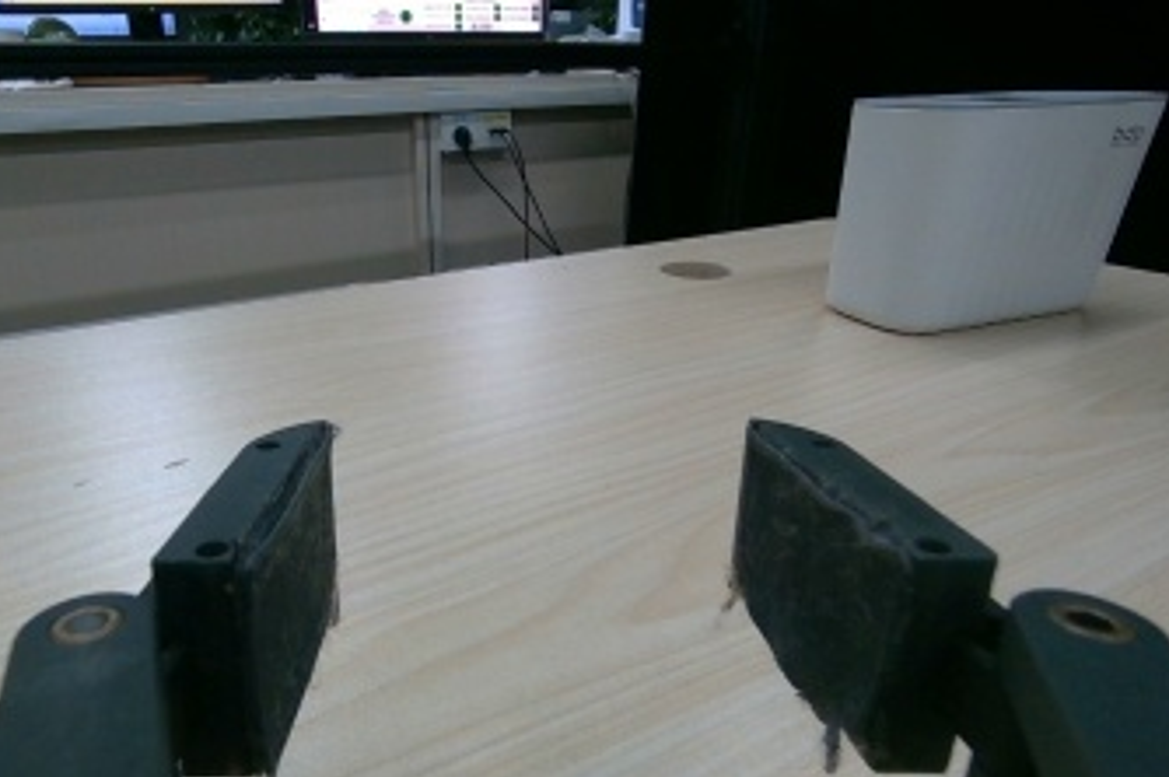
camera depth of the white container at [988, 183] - 362 millimeters.
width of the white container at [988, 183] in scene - 145 millimeters.
